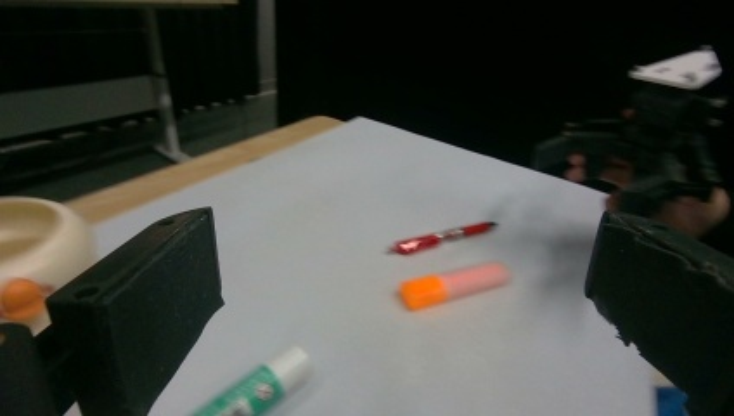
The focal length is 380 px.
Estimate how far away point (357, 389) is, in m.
0.262
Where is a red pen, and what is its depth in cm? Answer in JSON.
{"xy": [409, 247], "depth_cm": 39.3}
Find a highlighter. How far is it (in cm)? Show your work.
Position in the image: (426, 290)
Endpoints: (451, 271), (458, 297)
Size in pixels = sqrt((458 - 451)^2 + (297 - 271)^2) = 27 px
Physical size ≈ 2.5 cm
Distance from the camera = focal length * physical size / size in pixels = 380 * 2.5 / 27 = 35.2 cm
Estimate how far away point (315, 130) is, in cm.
71.1
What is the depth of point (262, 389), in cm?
23.2
